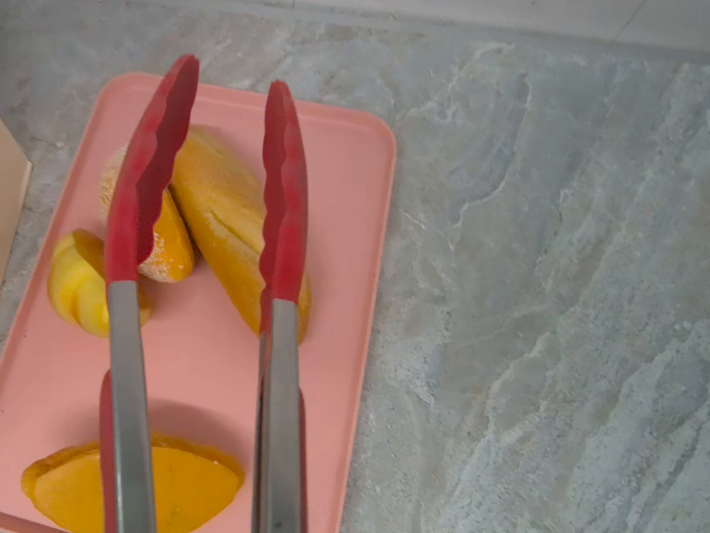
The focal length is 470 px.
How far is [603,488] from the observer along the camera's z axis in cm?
37.4

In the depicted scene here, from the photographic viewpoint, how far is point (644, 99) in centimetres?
53.2

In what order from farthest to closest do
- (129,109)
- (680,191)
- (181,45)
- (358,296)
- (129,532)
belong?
(680,191) → (181,45) → (129,109) → (358,296) → (129,532)

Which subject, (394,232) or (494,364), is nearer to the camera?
(494,364)

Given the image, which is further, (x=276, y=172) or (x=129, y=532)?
(x=276, y=172)

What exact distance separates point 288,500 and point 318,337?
28.8 cm

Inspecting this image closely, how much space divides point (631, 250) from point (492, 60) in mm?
198

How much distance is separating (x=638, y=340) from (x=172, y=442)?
35.4cm

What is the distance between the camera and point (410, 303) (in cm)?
39.9

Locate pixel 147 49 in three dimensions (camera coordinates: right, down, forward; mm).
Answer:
(-201, -197, 451)

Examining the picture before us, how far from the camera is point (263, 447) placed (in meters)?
0.081

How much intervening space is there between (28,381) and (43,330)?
4.0cm

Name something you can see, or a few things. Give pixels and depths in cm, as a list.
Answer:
- pink tray [347, 241]: 40.5 cm

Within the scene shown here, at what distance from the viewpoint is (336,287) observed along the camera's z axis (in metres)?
0.386

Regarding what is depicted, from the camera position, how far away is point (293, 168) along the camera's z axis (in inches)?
4.81

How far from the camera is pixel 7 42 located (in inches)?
16.57

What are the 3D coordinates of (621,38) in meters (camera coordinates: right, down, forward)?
(0.231, -0.192, 0.581)

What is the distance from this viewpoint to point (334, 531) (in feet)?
0.998
